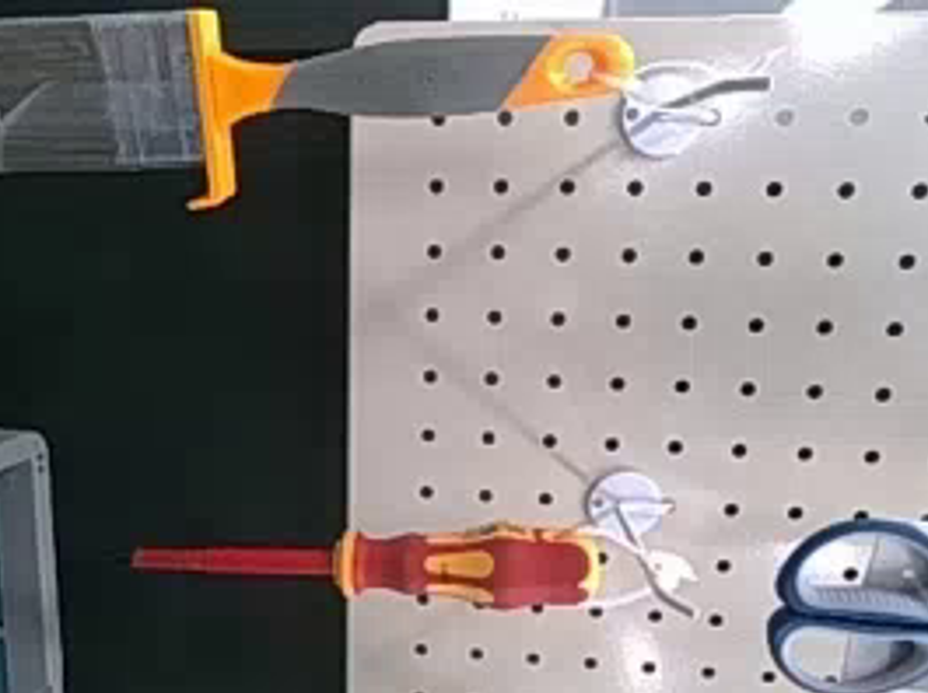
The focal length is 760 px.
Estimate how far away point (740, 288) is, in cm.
33.3
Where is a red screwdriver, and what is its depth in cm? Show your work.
Location: (506, 568)
Edges: (134, 565), (600, 565)
Apparent size = 600 - 134 = 466 px
Real size ≈ 18.3 cm
Depth = focal length · real size / apparent size = 760 · 18.3 / 466 = 29.8 cm
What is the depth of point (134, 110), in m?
0.256
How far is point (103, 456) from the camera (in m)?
0.406
